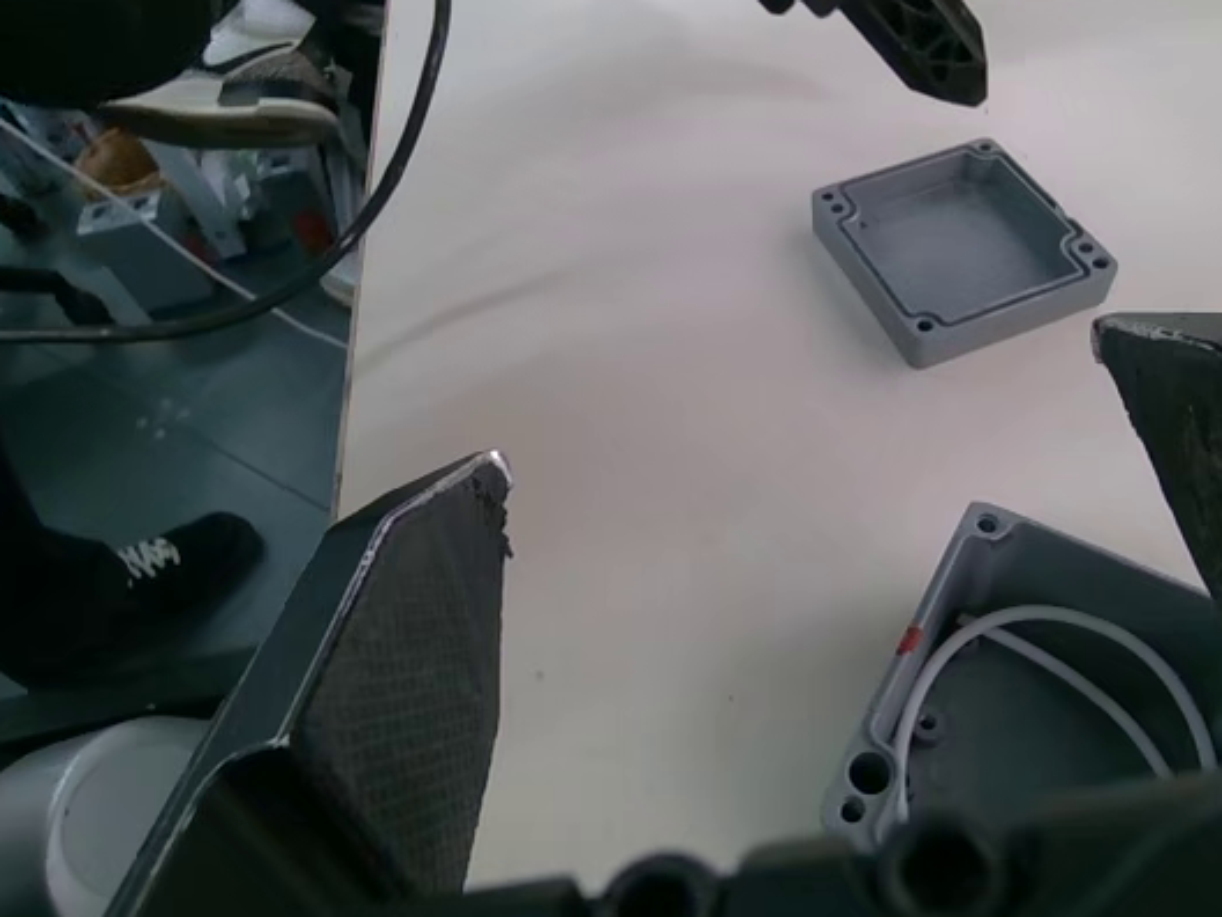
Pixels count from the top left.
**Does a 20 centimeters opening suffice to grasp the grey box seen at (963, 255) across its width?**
Yes.

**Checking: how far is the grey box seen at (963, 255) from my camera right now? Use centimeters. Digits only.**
30.2

